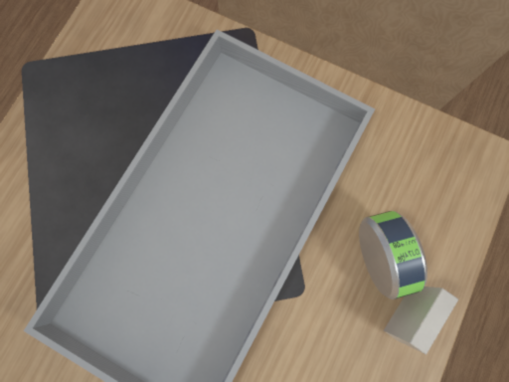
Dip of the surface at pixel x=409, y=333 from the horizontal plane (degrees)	89 degrees
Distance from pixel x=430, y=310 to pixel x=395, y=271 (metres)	0.049 meters
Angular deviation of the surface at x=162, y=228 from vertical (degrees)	90 degrees
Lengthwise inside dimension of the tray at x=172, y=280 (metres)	0.366 meters
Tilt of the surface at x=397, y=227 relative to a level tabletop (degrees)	35 degrees
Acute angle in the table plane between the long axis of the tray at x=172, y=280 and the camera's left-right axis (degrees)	61 degrees
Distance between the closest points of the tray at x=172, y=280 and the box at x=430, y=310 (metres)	0.121 meters
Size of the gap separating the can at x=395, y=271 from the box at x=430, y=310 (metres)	0.006 meters
